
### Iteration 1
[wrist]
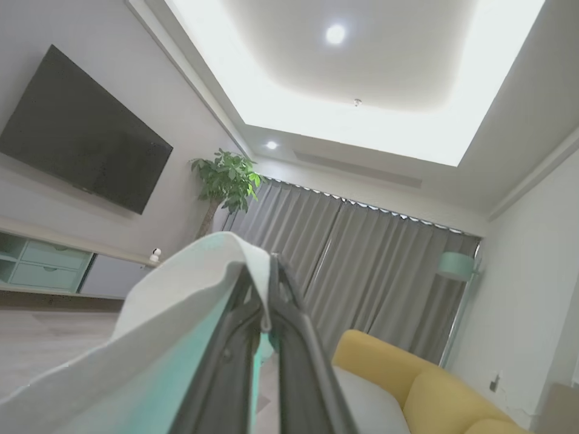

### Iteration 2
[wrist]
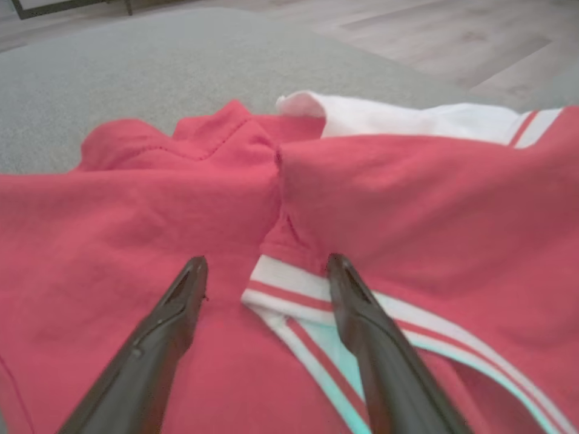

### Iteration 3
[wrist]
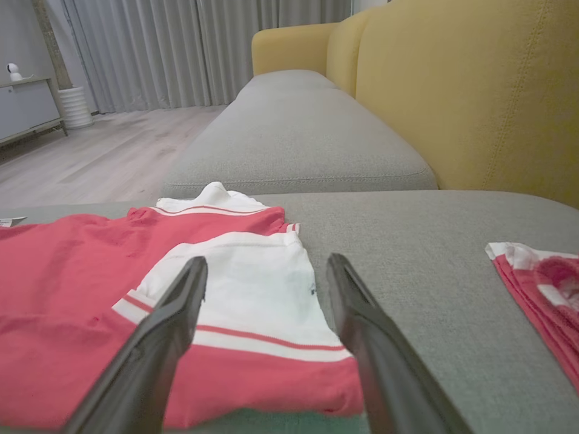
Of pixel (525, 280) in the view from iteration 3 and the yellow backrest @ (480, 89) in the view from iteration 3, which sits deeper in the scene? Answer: the yellow backrest @ (480, 89) in the view from iteration 3
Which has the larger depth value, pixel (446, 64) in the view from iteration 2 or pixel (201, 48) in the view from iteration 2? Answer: pixel (446, 64) in the view from iteration 2
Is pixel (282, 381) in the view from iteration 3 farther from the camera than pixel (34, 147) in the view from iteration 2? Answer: no
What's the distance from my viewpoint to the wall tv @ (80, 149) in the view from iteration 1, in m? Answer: around 2.01 meters
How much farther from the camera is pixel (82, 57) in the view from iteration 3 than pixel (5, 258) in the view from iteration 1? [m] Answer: 1.70 meters
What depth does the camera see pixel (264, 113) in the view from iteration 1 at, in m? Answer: around 3.38 meters
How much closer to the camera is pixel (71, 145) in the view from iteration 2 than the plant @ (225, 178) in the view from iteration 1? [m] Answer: 3.03 meters
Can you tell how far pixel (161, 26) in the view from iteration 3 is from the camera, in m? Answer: around 3.12 meters
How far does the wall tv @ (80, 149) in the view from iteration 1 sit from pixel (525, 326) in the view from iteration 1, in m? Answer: around 3.00 meters
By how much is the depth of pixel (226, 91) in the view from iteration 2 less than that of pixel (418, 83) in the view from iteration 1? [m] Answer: 2.02 meters
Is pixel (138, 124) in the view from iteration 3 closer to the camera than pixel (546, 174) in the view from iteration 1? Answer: no
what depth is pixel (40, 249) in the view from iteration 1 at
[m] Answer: around 1.67 meters
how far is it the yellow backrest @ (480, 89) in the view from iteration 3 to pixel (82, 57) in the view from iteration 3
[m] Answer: around 4.08 meters
